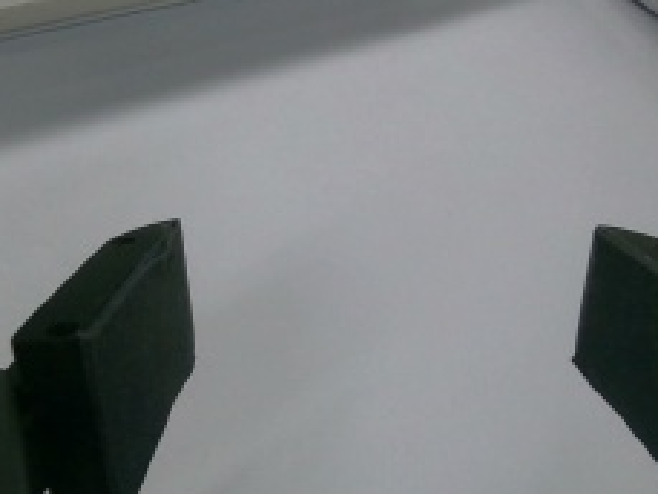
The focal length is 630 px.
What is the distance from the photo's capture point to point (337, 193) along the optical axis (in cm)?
23.9

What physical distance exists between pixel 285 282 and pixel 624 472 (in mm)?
134

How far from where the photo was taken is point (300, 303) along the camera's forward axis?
0.682 ft

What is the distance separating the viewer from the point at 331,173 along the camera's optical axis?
9.57 inches

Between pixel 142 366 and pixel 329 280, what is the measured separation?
0.132 m

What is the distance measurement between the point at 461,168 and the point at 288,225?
0.087 meters

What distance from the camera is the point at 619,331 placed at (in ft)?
0.324

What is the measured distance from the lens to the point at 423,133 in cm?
27.1

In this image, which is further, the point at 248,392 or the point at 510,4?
the point at 510,4

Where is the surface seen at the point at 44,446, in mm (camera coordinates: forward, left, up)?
(75, 35, -24)

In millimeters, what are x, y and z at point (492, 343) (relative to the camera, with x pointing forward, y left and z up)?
(222, -59, -35)

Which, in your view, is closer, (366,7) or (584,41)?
(366,7)

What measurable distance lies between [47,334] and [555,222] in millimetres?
234

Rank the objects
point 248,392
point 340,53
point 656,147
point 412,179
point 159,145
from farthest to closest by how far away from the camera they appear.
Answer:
1. point 656,147
2. point 340,53
3. point 412,179
4. point 159,145
5. point 248,392

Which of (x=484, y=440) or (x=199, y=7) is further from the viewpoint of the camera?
(x=199, y=7)

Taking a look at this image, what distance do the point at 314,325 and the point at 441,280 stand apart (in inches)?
2.15

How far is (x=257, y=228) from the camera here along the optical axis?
0.719 feet

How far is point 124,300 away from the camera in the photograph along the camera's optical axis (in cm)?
8.2

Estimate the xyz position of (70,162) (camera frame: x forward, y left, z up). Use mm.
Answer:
(212, 86, 28)

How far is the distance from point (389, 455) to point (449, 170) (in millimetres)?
126

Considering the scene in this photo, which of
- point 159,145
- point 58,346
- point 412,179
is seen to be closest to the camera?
point 58,346

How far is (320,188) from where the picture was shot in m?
0.237

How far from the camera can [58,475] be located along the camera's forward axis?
0.250ft
